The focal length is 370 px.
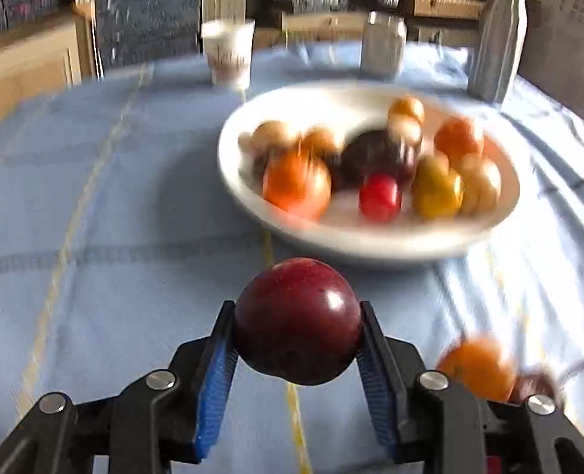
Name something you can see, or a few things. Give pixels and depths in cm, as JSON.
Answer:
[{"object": "blue tablecloth", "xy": [63, 217], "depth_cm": 27.5}, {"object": "tall grey upright block", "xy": [498, 35], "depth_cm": 39.8}, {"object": "dark red plum", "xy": [298, 321], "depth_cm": 9.8}, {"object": "white cup", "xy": [230, 53], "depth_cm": 43.1}, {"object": "grey jar", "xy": [382, 44], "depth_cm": 46.5}, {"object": "orange", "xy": [477, 365], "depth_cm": 15.0}]

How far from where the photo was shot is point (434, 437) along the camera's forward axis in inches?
2.51

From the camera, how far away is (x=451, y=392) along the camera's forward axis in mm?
72

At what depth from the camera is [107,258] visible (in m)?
0.244

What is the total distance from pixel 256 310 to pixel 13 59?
1.401 meters

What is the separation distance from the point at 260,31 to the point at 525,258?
4.176ft

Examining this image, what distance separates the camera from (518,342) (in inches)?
7.59

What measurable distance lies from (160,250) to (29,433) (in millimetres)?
202

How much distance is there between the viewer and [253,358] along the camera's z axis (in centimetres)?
10.4

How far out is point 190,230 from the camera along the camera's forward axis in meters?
0.266

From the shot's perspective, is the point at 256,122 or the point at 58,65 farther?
the point at 58,65

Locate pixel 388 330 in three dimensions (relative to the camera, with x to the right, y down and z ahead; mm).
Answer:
(57, 55, 205)

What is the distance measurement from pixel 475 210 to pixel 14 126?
589 millimetres

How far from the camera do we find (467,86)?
484mm

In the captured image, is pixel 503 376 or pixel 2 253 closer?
pixel 503 376

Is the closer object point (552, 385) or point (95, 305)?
point (552, 385)

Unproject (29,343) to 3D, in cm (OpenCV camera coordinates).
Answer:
(-17.1, 7.1, 18.8)

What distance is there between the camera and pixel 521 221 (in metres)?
0.274
